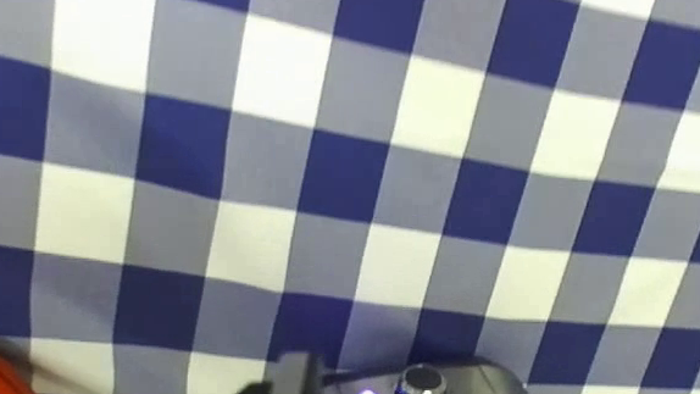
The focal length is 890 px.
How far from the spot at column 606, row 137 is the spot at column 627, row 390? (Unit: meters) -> 0.170 meters
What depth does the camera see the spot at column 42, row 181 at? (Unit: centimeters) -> 42.0 centimeters
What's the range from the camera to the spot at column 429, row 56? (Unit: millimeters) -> 444 millimeters
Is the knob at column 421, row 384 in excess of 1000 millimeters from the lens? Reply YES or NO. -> NO
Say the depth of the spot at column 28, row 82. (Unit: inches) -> 15.9 inches
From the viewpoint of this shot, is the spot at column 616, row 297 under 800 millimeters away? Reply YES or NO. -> YES
